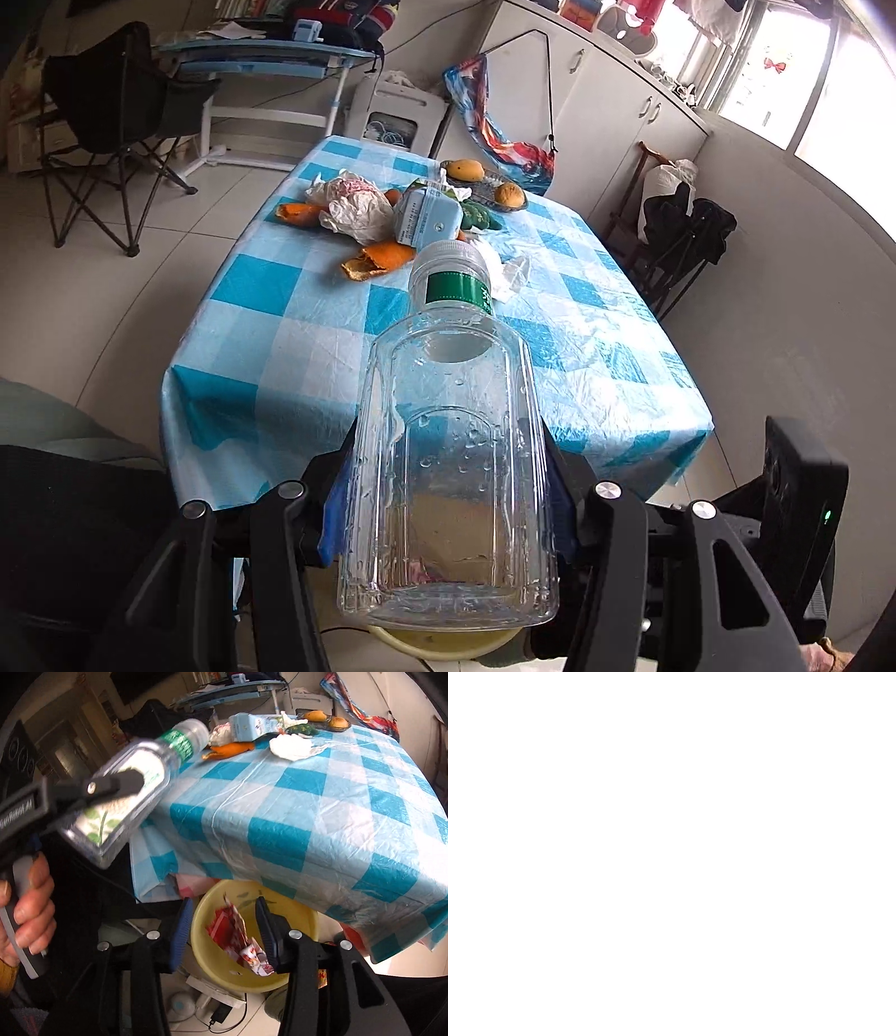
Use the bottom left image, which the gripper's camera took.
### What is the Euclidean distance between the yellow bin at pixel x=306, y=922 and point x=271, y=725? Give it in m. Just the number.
0.341

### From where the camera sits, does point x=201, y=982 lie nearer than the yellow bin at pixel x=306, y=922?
Nope.

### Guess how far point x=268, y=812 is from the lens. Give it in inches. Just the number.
6.0

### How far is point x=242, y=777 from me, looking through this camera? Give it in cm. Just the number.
20.3

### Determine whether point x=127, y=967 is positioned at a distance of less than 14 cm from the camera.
Yep.

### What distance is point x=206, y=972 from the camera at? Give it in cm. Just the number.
22.6

